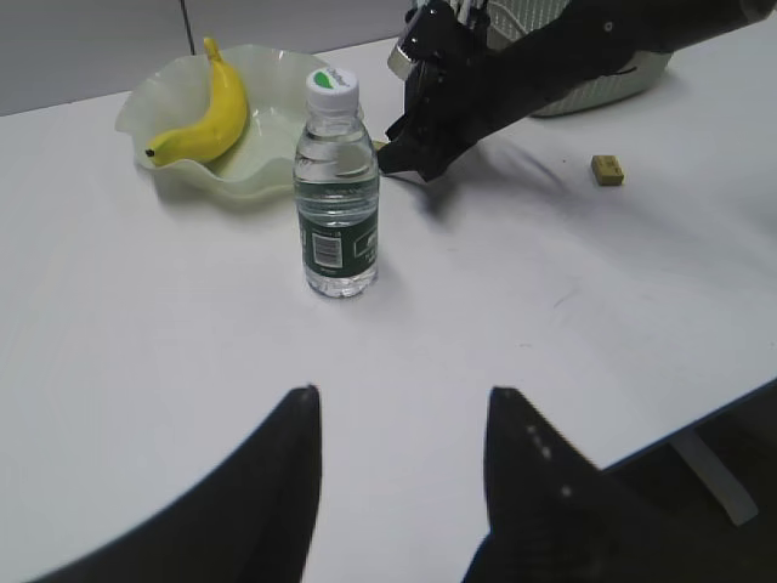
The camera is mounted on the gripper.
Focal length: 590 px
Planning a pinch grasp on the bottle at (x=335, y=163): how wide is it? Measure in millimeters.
about 56 mm

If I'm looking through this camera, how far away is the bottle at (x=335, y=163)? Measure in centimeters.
about 37.8 cm

